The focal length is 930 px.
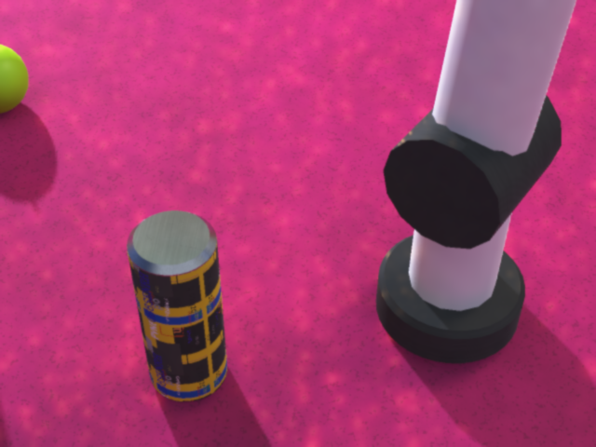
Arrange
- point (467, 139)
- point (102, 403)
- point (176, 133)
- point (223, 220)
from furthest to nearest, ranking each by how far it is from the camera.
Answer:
point (176, 133) > point (223, 220) > point (102, 403) > point (467, 139)

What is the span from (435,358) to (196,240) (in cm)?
20.1

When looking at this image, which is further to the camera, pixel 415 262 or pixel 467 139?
pixel 415 262

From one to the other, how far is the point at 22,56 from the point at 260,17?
0.24 meters

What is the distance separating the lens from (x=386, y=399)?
62.9 cm

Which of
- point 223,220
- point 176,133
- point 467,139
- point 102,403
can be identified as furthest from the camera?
point 176,133

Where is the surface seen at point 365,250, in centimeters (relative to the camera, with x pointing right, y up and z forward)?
(5.3, -2.1, 72.6)

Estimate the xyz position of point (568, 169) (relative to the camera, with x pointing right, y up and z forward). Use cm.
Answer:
(23.0, 4.6, 79.5)

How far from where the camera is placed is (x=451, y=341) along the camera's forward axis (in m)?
0.63

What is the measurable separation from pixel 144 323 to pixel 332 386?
14.1 centimetres

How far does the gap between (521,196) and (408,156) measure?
73 millimetres

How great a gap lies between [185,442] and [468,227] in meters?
0.23

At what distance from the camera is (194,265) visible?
1.759 feet

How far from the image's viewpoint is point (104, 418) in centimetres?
61.7

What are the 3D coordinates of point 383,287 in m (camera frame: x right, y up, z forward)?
(0.060, -0.045, 0.656)

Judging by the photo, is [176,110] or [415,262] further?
[176,110]

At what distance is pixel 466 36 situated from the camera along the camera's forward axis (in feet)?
1.63

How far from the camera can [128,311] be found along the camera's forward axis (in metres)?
0.68

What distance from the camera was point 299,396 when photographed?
0.63 metres

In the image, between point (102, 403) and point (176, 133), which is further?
point (176, 133)

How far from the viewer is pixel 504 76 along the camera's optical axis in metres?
0.50

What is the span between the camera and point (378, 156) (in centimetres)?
80.6

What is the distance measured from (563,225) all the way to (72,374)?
396 millimetres
